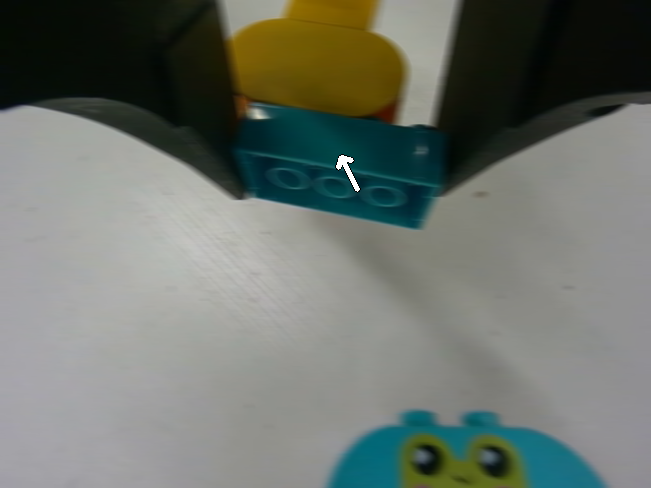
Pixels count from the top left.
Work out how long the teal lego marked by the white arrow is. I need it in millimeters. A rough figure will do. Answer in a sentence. The physical length of the teal lego marked by the white arrow comes to roughly 61 mm.
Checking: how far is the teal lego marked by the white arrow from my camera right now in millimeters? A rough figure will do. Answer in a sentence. The teal lego marked by the white arrow is at a depth of 117 mm.
